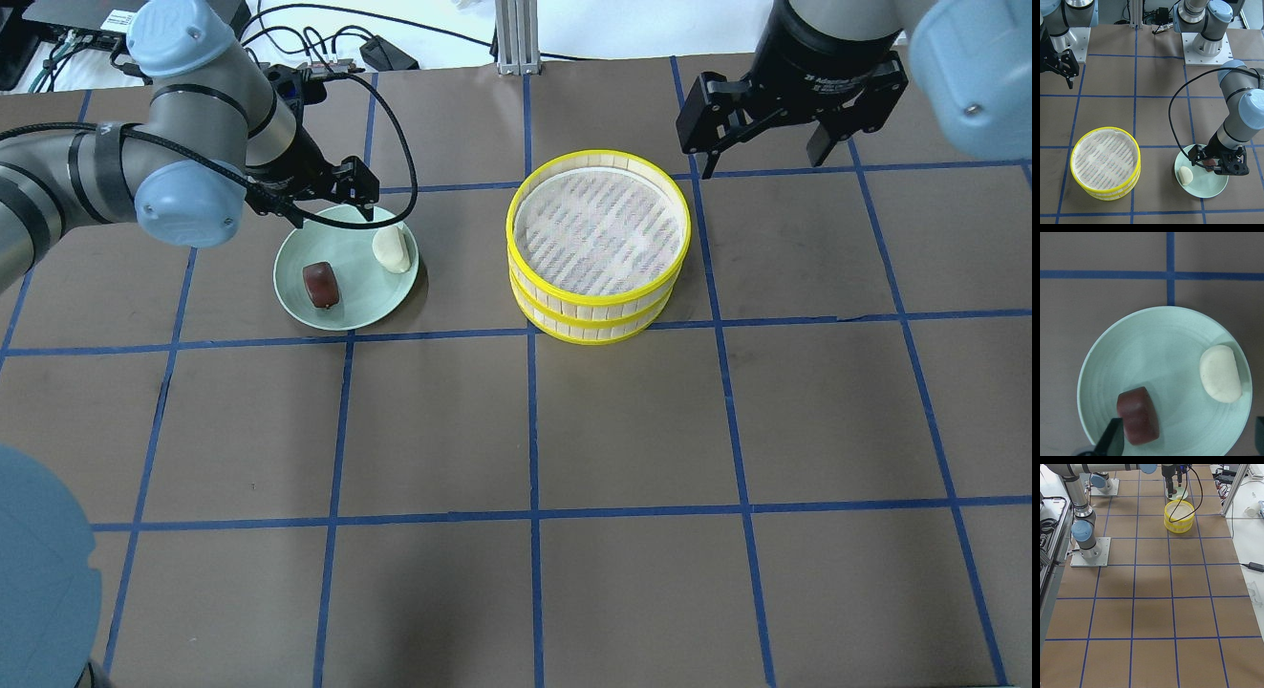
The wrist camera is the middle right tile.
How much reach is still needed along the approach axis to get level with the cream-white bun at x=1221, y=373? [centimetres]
About 7.8 cm along the axis.
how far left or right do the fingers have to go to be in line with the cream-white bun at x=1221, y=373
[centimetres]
4.3 cm to the right, approximately.
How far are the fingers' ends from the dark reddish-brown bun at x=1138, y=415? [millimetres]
The gap is 86 mm.
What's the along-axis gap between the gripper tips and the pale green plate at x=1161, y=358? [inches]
4.3 in ahead.
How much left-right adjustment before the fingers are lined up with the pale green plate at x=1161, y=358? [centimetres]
Close to 2.5 cm to the left.
